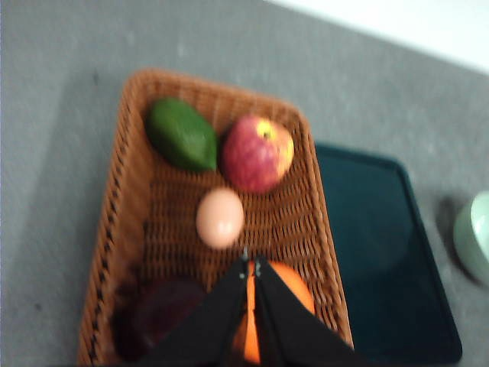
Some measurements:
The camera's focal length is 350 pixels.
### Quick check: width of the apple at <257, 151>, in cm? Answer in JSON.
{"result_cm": 6.9}

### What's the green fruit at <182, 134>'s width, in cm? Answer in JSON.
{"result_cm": 5.5}

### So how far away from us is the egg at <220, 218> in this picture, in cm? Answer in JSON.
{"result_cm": 30.3}

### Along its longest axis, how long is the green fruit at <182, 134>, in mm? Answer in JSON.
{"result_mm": 86}

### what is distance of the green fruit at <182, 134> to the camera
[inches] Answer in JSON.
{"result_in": 12.6}

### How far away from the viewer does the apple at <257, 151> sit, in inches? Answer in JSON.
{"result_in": 12.7}

